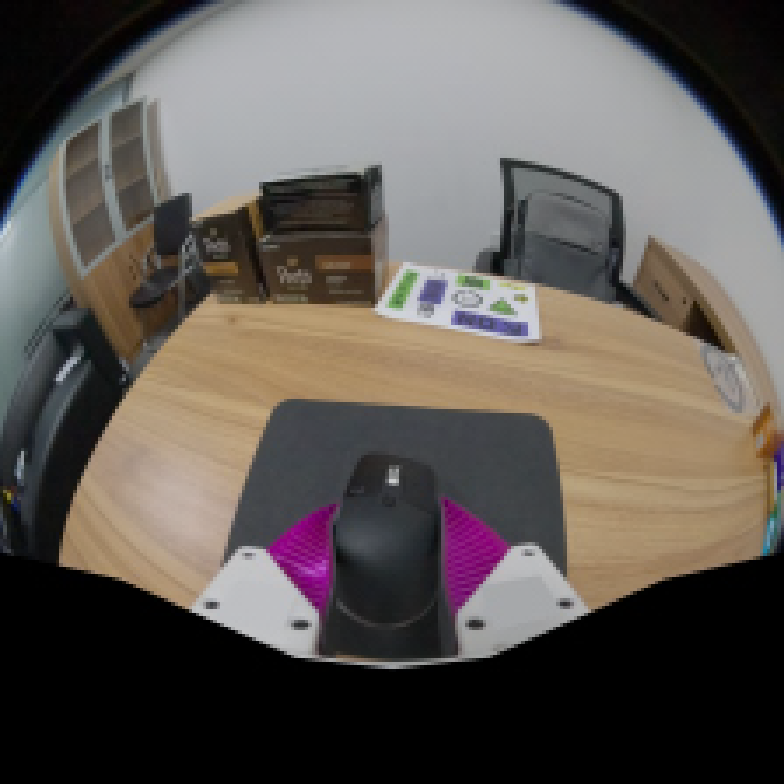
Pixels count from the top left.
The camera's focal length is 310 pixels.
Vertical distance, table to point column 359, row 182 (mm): 159
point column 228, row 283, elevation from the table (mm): 40
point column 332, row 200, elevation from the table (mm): 139
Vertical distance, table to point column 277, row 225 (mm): 112
